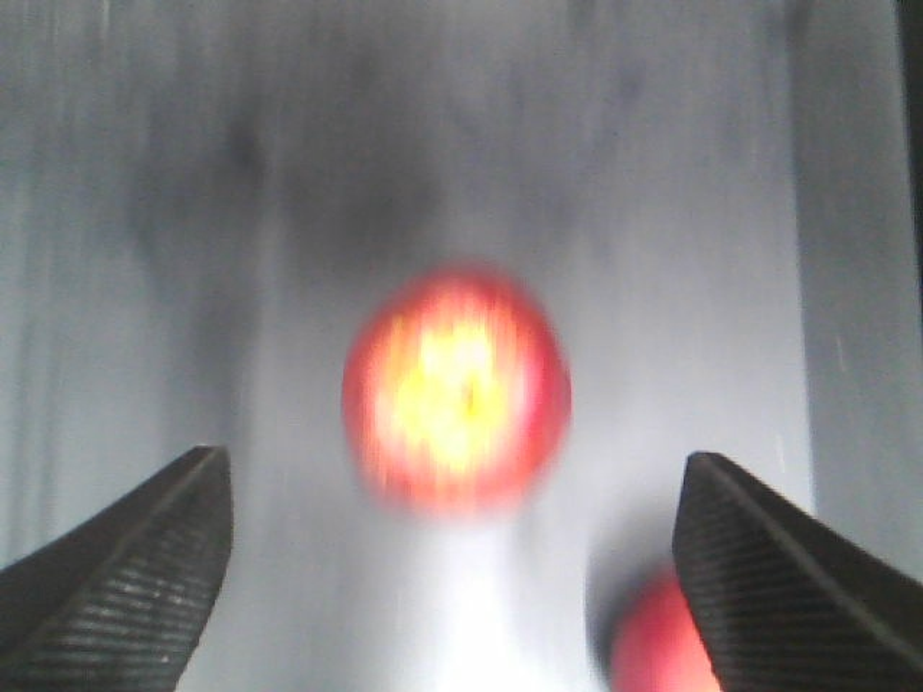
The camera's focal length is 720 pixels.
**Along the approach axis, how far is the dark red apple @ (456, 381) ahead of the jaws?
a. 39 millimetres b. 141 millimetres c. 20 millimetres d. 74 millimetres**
d. 74 millimetres

